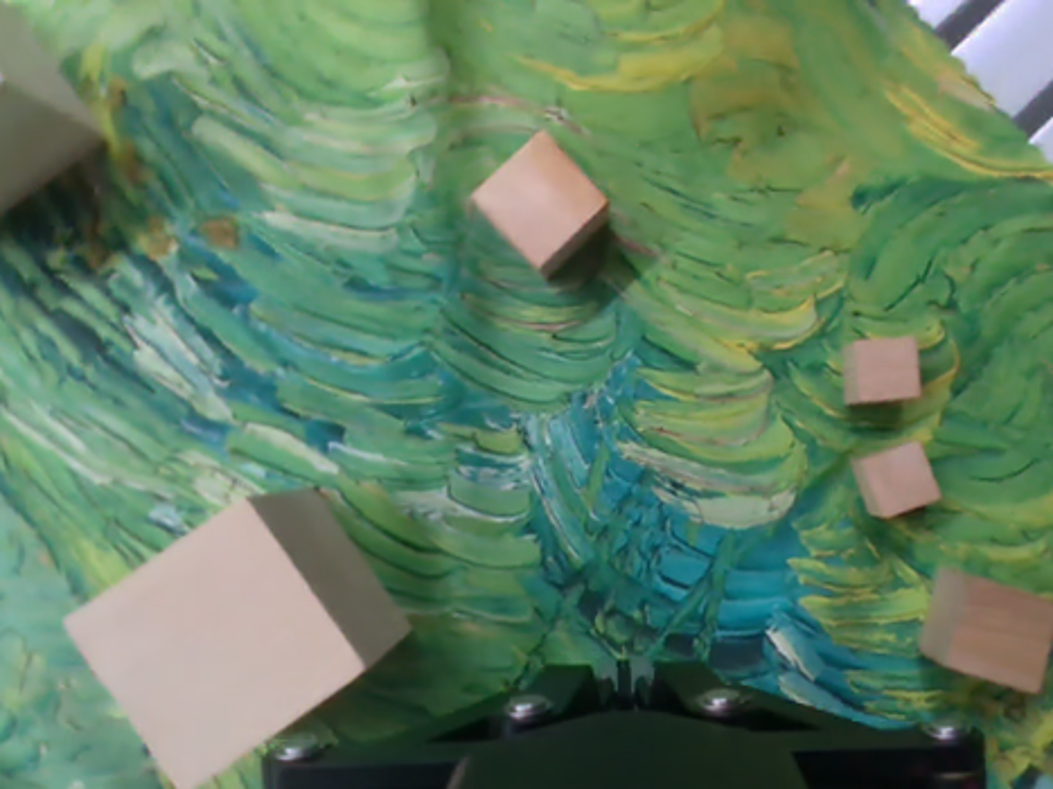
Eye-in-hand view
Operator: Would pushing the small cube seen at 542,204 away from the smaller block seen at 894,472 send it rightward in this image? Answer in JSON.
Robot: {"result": "no"}
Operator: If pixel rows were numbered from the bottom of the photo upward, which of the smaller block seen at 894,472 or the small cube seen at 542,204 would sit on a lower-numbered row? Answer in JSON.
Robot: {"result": "the smaller block"}
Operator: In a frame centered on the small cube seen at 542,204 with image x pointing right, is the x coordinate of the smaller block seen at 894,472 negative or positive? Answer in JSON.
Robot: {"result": "positive"}
